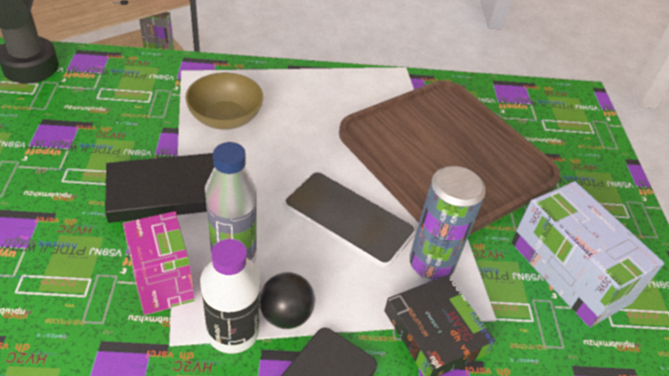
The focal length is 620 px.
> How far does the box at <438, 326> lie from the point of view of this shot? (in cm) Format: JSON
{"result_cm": 62.1}
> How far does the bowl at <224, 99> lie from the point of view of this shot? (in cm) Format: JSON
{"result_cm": 86.0}
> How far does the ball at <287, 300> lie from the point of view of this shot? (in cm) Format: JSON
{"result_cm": 59.5}
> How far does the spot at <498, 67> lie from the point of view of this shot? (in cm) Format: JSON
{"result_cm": 220.1}
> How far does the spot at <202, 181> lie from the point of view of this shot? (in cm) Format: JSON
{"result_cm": 73.2}
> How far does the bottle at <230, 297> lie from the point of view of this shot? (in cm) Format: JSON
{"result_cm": 54.3}
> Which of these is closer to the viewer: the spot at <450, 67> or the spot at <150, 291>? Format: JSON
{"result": "spot at <150, 291>"}
